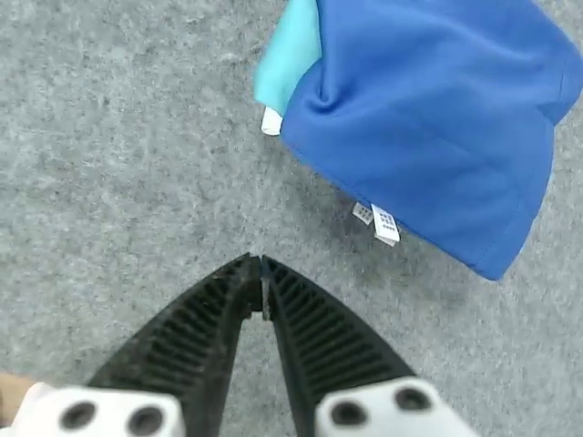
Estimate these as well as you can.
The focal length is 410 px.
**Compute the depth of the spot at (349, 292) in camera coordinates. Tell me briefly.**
Looks like 274 millimetres.

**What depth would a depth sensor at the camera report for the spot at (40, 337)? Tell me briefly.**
213 millimetres, roughly.

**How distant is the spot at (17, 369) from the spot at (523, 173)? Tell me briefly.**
280 millimetres or so.

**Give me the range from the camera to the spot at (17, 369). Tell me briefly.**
210 millimetres, roughly.

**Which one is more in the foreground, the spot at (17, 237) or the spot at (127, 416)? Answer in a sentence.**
The spot at (127, 416) is nearer the lens.

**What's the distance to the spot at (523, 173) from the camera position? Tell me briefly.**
Around 219 millimetres.

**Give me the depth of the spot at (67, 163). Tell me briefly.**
Estimated at 213 millimetres.

